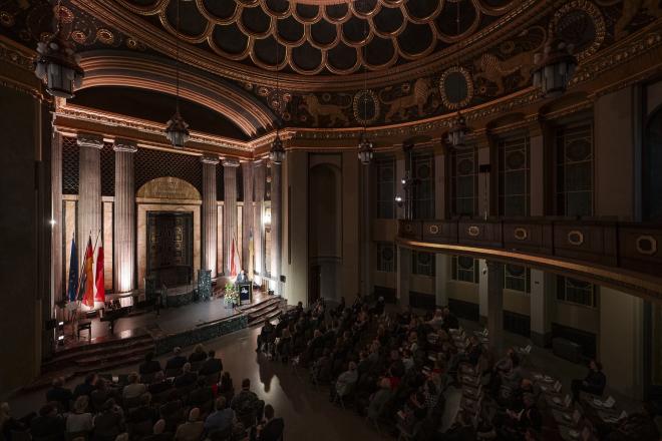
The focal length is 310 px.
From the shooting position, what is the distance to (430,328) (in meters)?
9.98

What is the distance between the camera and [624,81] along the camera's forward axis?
24.9ft

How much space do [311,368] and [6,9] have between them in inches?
447

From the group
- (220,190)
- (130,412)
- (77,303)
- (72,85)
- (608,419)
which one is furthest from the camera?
(220,190)

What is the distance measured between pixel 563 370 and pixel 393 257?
25.9ft

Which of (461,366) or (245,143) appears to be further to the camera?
(245,143)

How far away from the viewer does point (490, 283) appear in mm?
9430

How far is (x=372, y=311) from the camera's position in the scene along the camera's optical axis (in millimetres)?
12242

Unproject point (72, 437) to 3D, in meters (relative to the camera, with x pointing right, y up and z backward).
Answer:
(-4.03, -3.38, -4.79)

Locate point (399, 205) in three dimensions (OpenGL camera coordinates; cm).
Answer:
(340, 72, -1519)

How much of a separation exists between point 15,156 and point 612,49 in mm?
14749

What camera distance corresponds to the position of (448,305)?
1397 centimetres

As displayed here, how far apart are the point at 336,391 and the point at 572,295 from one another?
8600 millimetres

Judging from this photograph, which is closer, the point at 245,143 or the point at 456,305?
the point at 456,305

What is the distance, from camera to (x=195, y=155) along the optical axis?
15.6 metres

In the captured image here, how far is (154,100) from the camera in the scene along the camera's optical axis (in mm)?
14102

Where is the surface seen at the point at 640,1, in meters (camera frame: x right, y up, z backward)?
(7.22, 5.11, -7.17)

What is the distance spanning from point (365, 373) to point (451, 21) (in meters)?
12.8

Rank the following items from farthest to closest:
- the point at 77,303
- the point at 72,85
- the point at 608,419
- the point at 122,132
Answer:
the point at 122,132, the point at 77,303, the point at 608,419, the point at 72,85

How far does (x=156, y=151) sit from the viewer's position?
564 inches

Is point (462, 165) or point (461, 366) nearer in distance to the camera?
point (461, 366)

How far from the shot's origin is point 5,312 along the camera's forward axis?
22.7 ft

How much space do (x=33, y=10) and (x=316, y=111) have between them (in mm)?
10131
